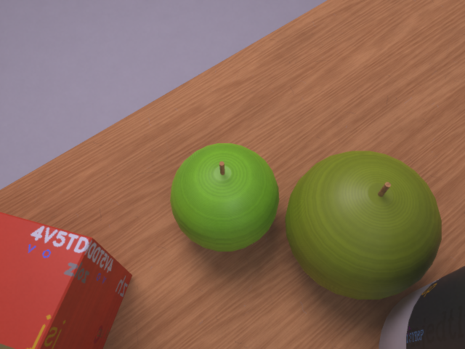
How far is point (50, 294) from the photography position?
0.520ft

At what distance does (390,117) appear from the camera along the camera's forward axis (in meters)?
0.287

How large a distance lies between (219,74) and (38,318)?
222 millimetres

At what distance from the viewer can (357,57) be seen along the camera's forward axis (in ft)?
1.041

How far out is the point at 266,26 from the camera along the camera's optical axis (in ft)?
4.059

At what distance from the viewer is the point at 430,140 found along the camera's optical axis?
27.6 cm

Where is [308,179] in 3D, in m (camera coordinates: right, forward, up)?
(0.040, 0.198, -0.002)

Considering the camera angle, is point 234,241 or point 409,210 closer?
point 409,210

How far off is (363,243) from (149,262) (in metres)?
0.133

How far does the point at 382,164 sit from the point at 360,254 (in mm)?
47

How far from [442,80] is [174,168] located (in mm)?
226

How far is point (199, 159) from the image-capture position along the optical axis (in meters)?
0.208

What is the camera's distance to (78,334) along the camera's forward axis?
17.9 centimetres

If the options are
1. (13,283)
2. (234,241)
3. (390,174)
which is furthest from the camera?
(234,241)

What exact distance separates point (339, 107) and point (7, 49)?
1275 millimetres

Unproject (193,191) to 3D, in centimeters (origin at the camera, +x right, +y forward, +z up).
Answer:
(-2.1, 19.9, -0.9)

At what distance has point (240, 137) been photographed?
28.1 centimetres

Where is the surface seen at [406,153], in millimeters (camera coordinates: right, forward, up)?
(126, 272, 15)

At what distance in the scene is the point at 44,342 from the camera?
0.497 ft

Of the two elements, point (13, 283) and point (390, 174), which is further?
point (390, 174)

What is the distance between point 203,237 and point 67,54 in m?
1.192

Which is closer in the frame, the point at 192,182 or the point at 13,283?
the point at 13,283

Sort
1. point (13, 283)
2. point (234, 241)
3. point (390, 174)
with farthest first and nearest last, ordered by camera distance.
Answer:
point (234, 241) > point (390, 174) > point (13, 283)
